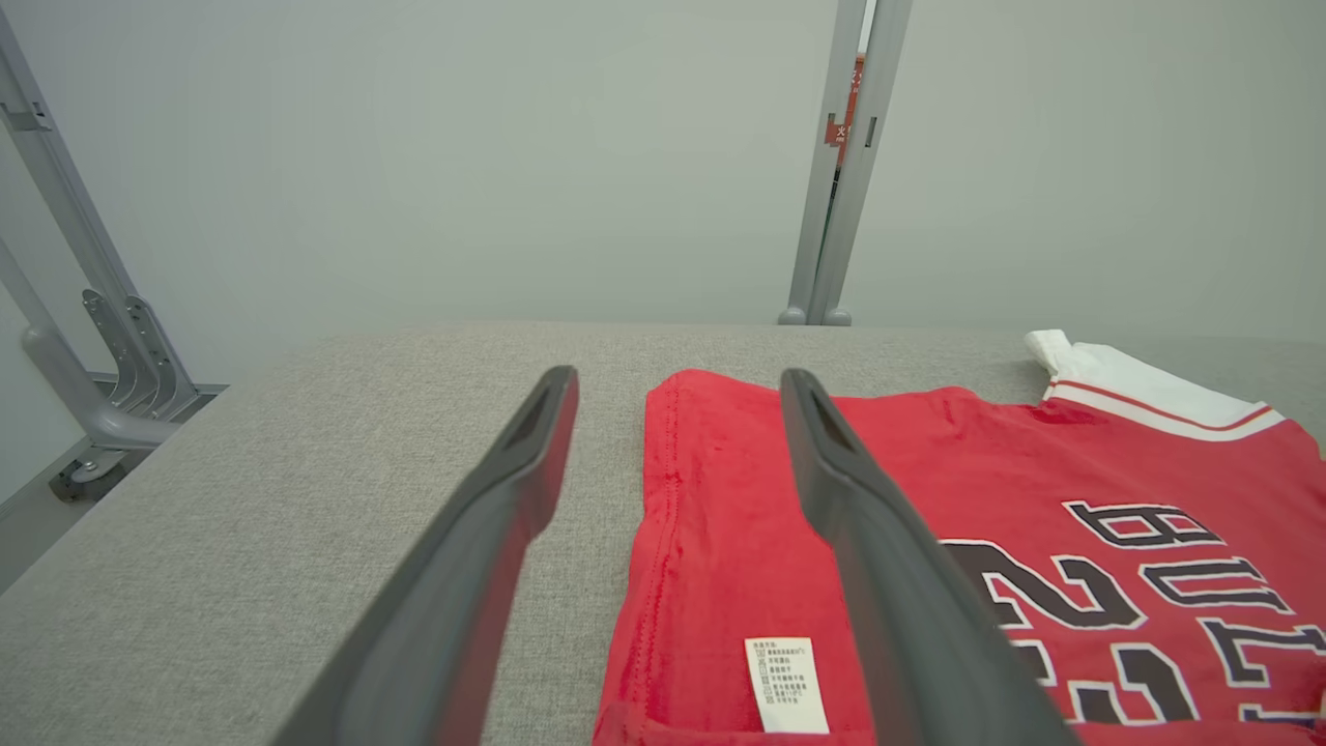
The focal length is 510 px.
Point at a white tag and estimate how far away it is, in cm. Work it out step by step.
Location: (780, 656)
Endpoints: (754, 693), (817, 680)
Apparent size = sqrt((817 - 754)^2 + (693 - 680)^2) = 64 px
Real size: about 2.4 cm
Depth = focal length * real size / apparent size = 510 * 2.4 / 64 = 19.1 cm
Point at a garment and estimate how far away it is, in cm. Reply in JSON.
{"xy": [1121, 500], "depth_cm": 25.4}
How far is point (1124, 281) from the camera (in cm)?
71.8
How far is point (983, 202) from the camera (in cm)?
65.9
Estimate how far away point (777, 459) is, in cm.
26.6
